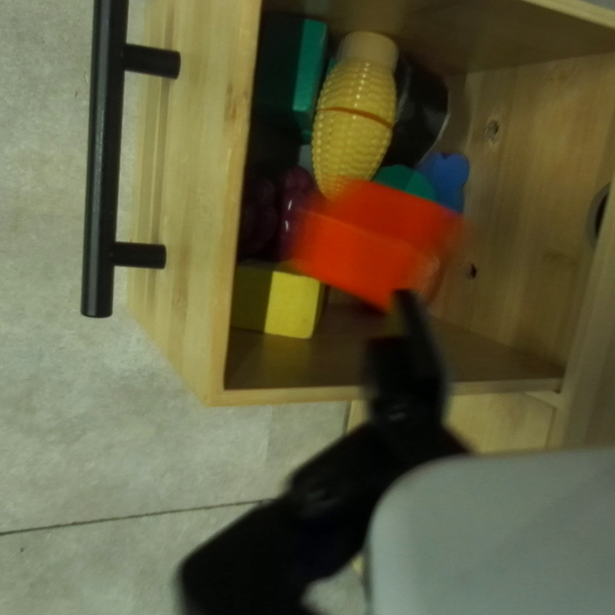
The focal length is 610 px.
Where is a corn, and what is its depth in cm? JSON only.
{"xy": [355, 119], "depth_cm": 28.0}
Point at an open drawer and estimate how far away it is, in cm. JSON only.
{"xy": [192, 217], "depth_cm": 21.7}
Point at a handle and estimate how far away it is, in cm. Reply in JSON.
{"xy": [103, 171], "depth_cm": 23.3}
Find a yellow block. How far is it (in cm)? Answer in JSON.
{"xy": [279, 300], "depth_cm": 28.0}
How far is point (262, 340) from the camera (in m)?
0.269
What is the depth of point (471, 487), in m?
0.077
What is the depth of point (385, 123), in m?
0.286
